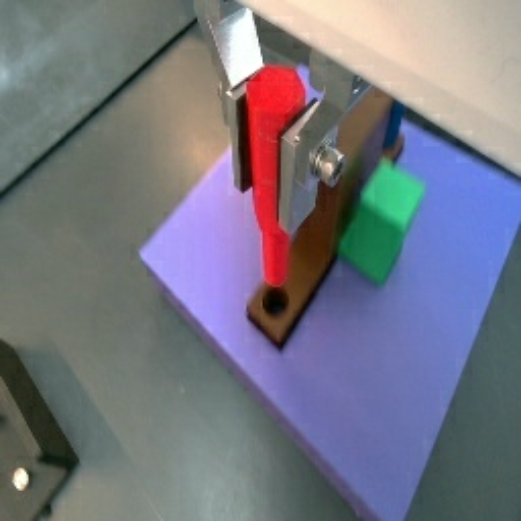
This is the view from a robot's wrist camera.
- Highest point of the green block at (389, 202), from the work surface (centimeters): 10.9
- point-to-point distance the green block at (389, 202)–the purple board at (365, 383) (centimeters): 8.8
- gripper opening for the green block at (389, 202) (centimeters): 3.2
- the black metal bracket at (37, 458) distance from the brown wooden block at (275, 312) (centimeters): 17.8
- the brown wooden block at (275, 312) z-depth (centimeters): 23.9
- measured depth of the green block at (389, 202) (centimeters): 19.4
